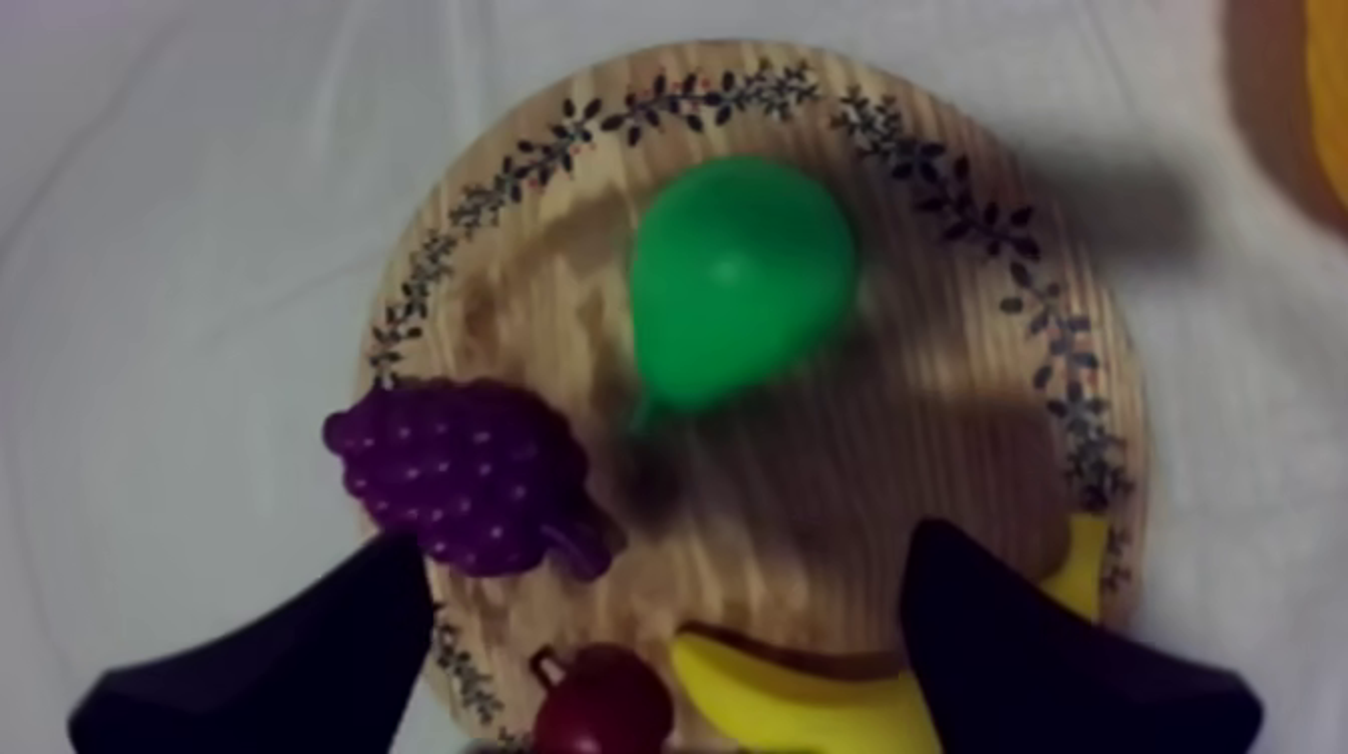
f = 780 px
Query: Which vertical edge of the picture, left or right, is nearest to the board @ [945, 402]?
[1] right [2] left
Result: 1
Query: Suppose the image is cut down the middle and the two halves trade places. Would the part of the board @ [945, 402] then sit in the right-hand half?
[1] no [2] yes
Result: 1
